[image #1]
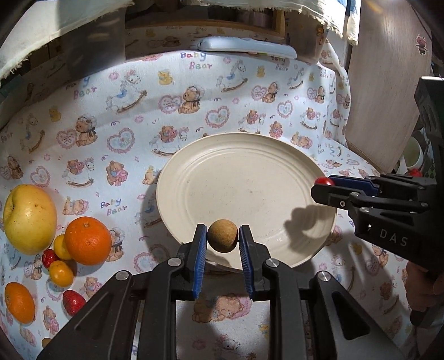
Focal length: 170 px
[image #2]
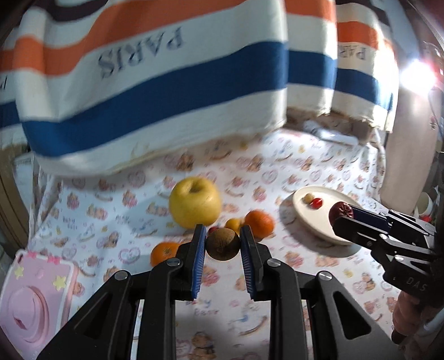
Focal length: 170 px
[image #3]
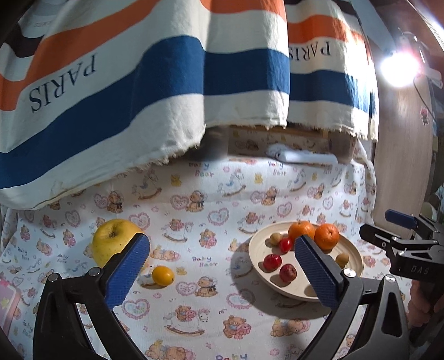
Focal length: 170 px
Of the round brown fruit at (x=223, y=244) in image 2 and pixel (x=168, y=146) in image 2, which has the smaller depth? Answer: It's the round brown fruit at (x=223, y=244) in image 2.
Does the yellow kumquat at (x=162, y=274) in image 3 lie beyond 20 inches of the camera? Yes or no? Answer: no
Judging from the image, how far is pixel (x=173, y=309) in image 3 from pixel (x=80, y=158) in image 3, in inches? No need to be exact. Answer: They're about 8 inches apart.
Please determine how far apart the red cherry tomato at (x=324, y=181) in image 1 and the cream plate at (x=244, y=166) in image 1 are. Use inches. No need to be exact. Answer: Looks like 4 inches.
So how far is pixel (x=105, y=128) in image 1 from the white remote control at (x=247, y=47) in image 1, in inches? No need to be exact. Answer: It's about 8 inches.
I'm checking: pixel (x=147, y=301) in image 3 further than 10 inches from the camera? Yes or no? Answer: no
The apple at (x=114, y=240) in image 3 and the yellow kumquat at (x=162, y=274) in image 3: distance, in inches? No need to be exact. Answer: 3 inches or so.
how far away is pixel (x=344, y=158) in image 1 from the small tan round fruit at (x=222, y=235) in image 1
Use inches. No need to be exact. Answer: Approximately 14 inches.
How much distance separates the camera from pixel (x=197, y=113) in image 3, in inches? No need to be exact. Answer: It's 6 inches away.
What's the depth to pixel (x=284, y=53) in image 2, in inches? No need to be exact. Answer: Roughly 6 inches.
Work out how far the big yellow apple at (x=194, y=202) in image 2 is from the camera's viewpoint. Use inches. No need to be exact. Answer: The depth is 10 inches.
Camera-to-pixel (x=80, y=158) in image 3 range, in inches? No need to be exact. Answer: Close to 6 inches.
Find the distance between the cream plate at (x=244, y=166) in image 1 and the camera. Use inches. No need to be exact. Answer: 9 inches.
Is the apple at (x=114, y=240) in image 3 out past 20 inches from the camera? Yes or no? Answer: no
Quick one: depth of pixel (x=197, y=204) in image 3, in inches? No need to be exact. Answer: Estimated at 11 inches.
